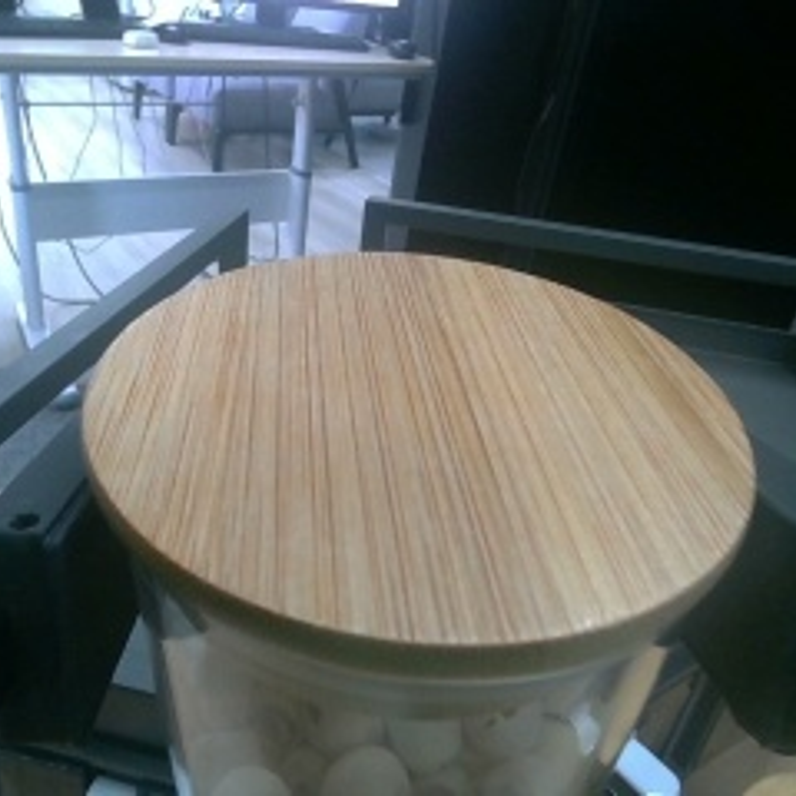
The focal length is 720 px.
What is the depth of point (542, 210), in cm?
151.3
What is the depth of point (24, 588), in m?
0.067
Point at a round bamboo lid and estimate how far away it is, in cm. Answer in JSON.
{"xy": [416, 475], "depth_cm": 5.6}
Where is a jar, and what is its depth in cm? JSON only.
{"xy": [409, 734], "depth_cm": 5.5}
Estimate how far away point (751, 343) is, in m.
0.382
